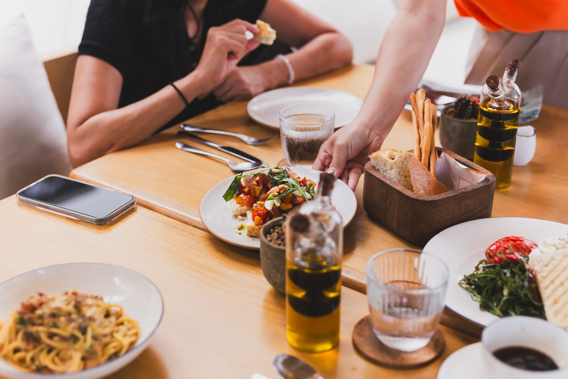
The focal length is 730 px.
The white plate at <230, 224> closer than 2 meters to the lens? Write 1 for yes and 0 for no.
1
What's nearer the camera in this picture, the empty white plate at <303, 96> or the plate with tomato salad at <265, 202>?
the plate with tomato salad
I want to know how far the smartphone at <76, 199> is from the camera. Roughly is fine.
0.98 meters
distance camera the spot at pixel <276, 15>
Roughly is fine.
1.57 meters
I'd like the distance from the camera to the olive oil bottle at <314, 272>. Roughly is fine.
0.71 meters
